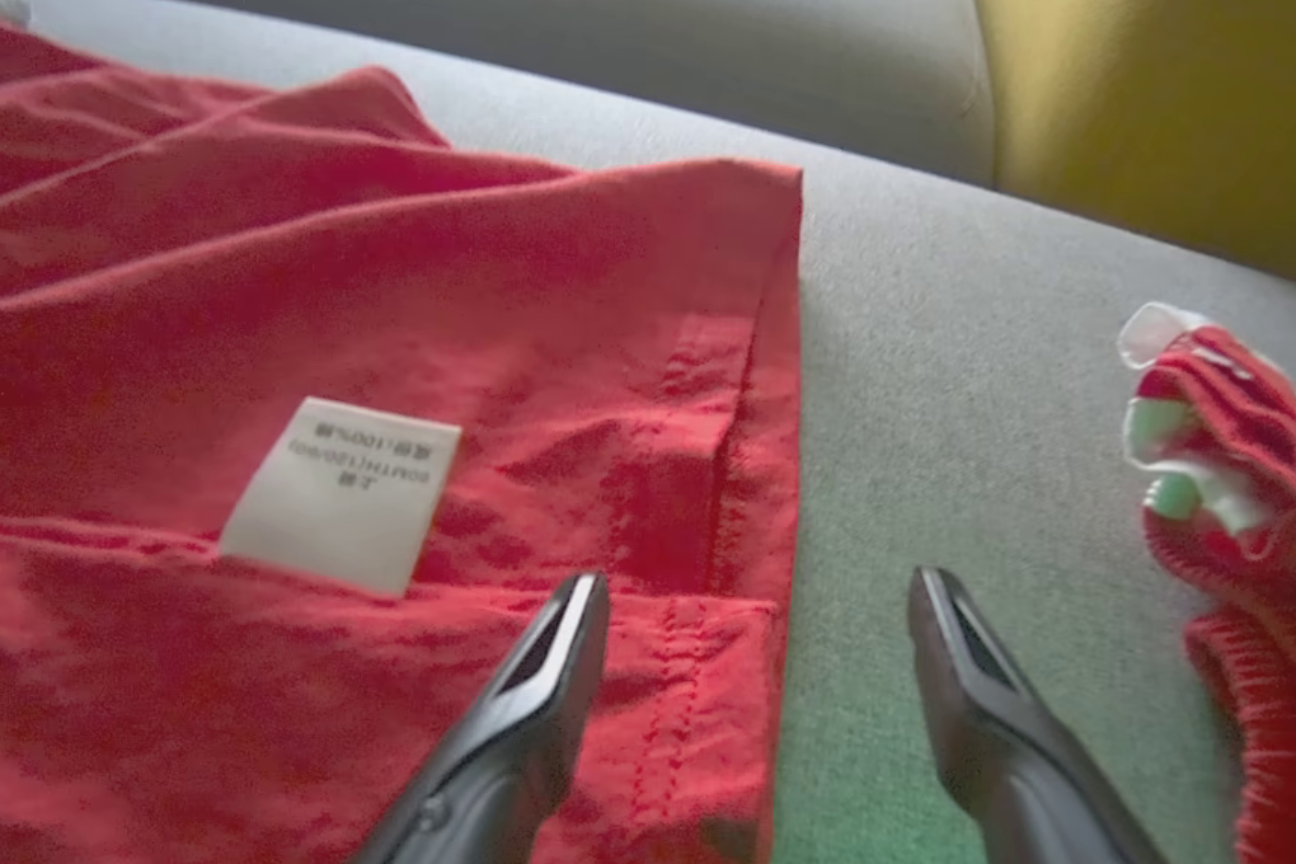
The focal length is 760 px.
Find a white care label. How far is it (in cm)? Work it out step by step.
Location: (330, 517)
Endpoints: (258, 468), (432, 513)
Span in pixels = sqrt((432 - 258)^2 + (513 - 468)^2) = 180 px
True span: about 2.9 cm
Distance = focal length * true span / span in pixels = 760 * 2.9 / 180 = 12.2 cm
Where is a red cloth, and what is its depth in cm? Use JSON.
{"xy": [109, 253], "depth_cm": 15.5}
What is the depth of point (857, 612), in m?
0.149
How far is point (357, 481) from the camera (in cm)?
12.8
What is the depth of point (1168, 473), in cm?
15.4
